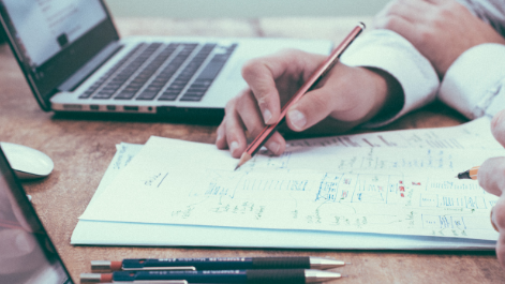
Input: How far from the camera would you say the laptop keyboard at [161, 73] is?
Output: About 0.60 m.
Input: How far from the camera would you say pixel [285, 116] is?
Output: About 0.45 m.
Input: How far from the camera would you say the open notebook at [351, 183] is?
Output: About 0.40 m.
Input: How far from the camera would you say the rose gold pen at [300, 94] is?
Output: About 0.46 m.
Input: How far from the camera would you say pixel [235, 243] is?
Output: About 0.35 m.
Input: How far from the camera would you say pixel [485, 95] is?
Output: About 0.51 m.
